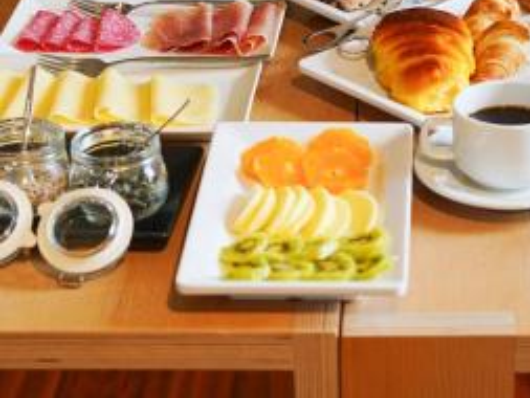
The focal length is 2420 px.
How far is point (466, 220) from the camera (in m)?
1.920
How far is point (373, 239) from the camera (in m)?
1.848
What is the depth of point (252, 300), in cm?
181.2
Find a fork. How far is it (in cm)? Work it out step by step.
Pixel: (101, 63)
Opposite edges: (38, 63), (262, 59)
Apparent size = √((262 - 38)² + (63 - 59)²) = 224 px
Physical size ≈ 19.6 cm
Distance = focal length × physical size / apparent size = 2420 × 19.6 / 224 = 211.8 cm
